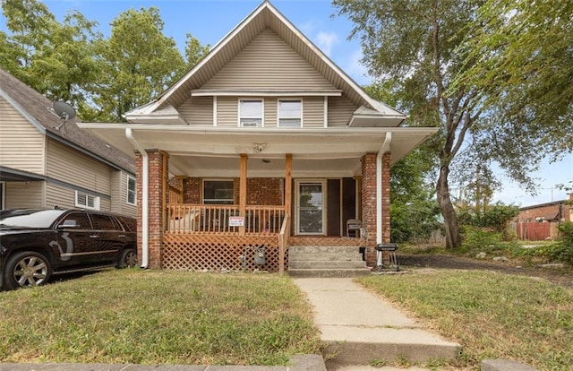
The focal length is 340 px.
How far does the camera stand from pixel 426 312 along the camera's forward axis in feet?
13.6

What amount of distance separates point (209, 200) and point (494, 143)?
12.2 m

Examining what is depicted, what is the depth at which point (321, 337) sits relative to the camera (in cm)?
331

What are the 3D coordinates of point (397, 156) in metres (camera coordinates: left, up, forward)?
(-3.22, 0.85, 10.02)

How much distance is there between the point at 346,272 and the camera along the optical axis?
306 inches

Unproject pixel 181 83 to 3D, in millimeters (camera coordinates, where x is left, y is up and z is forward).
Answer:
(3104, 2999, 10156)

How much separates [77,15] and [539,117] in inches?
1014

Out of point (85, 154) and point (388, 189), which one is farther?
point (85, 154)

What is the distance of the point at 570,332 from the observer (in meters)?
3.47

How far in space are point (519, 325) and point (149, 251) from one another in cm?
754

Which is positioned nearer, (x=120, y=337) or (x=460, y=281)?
(x=120, y=337)

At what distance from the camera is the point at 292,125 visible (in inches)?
427

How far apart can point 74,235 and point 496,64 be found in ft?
30.0

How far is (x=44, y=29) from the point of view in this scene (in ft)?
65.4

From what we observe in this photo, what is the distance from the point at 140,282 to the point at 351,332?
154 inches

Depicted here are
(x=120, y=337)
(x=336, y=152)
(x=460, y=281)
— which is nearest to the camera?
(x=120, y=337)

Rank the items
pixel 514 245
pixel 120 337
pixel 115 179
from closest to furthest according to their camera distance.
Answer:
pixel 120 337 → pixel 514 245 → pixel 115 179

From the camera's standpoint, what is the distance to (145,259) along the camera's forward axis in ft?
27.5

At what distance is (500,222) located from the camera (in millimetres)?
20203

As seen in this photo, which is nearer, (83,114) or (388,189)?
(388,189)

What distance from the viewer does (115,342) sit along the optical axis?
304cm

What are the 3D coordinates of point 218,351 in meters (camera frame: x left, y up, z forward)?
(0.59, -1.42, 2.94)

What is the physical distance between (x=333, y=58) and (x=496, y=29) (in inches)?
182
